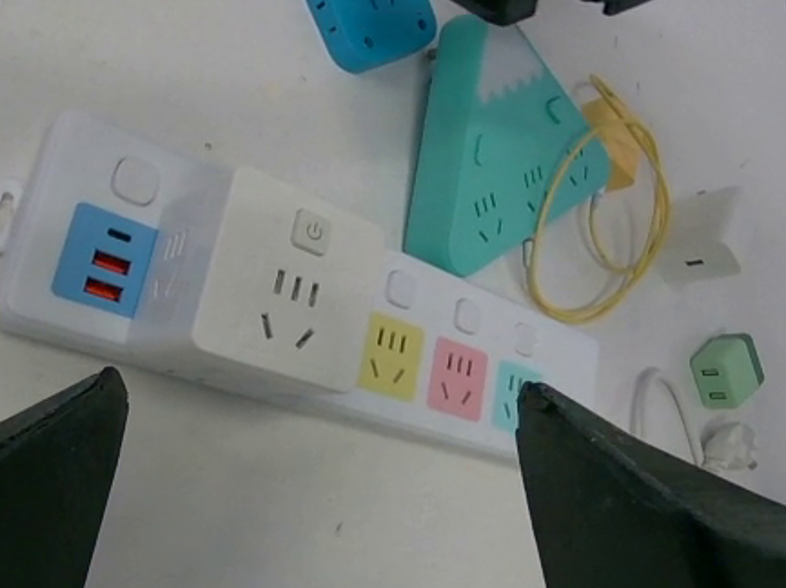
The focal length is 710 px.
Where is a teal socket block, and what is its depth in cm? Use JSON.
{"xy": [727, 367], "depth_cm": 48.6}
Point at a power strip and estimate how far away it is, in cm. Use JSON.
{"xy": [129, 233], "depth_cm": 25.1}
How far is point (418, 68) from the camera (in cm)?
38.1
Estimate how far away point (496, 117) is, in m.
0.35
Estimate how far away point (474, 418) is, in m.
0.34
